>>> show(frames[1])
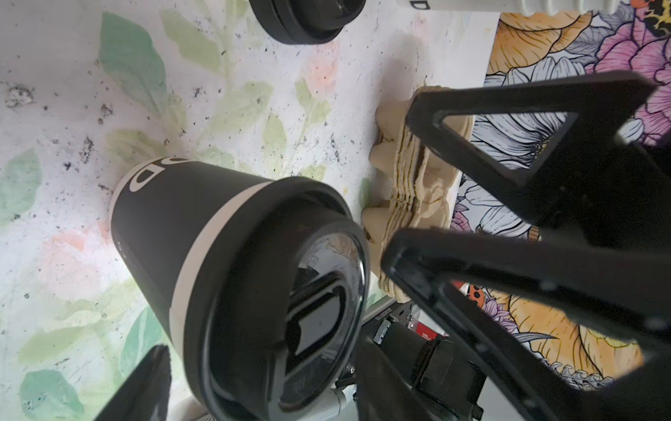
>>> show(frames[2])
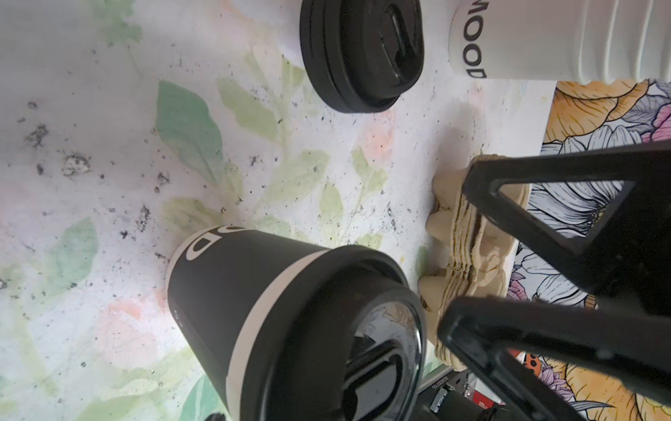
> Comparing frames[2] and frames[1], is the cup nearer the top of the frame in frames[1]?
Yes
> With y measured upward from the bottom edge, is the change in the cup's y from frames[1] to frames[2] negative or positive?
Negative
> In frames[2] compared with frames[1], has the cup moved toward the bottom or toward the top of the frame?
Toward the bottom
